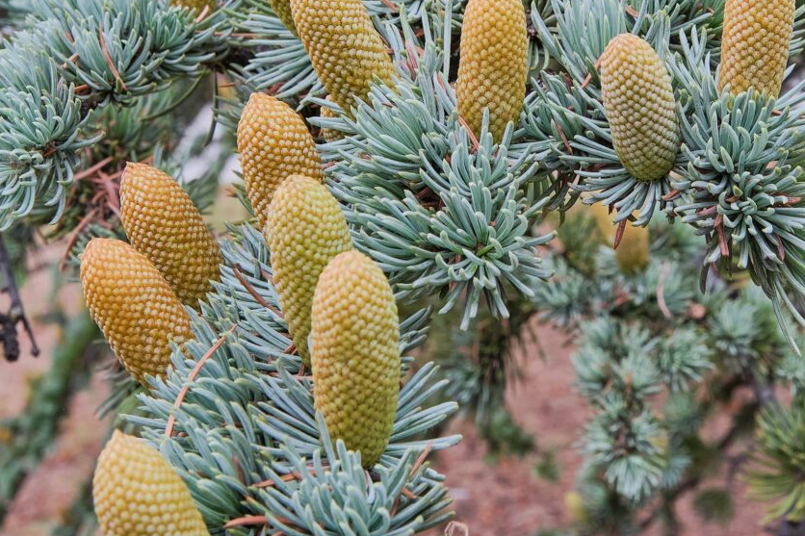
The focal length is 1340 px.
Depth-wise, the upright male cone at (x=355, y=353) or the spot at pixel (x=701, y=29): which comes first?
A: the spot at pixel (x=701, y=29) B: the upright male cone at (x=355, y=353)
B: the upright male cone at (x=355, y=353)
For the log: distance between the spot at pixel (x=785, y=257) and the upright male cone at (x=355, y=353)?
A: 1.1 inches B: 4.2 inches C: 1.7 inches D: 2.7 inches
B: 4.2 inches
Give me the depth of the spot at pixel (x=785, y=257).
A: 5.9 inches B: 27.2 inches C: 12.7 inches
C: 12.7 inches
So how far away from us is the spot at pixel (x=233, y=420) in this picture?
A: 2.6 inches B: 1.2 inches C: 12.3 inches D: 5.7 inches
C: 12.3 inches
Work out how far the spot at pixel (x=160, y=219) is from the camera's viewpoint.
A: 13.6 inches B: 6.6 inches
A: 13.6 inches
